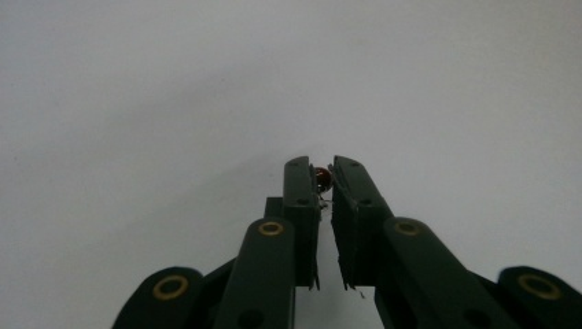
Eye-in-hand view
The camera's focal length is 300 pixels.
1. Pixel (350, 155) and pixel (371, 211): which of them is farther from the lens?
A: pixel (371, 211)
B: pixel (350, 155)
B
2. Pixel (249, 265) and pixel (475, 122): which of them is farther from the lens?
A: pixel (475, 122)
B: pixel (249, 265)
A
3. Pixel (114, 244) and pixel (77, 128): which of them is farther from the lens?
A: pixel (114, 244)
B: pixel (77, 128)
B
